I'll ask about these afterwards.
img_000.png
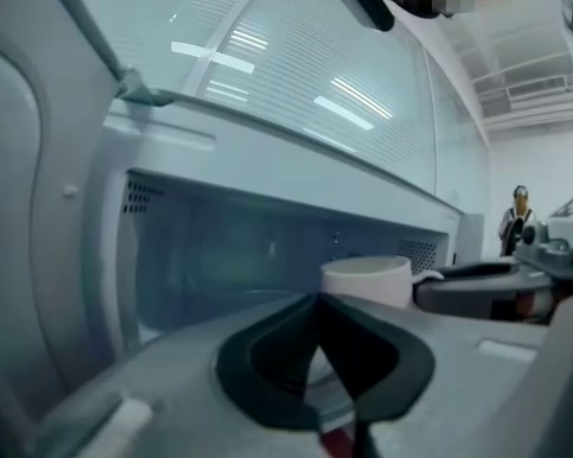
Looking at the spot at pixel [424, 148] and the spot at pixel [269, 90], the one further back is the spot at pixel [424, 148].
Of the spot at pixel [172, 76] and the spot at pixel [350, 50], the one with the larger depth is the spot at pixel [350, 50].
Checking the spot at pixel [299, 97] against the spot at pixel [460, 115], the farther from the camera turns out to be the spot at pixel [460, 115].
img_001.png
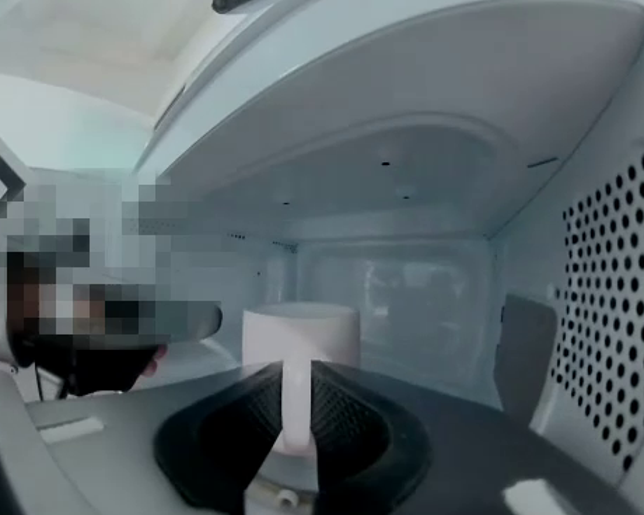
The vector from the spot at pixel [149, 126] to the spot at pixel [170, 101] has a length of 18in.
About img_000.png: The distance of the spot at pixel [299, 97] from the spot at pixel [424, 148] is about 31in.
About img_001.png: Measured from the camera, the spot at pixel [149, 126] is 75in away.
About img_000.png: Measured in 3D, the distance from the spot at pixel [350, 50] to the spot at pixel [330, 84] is 11in.
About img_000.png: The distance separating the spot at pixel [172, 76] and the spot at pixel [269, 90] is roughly 10in.
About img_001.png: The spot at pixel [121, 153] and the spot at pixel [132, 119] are 19in apart.
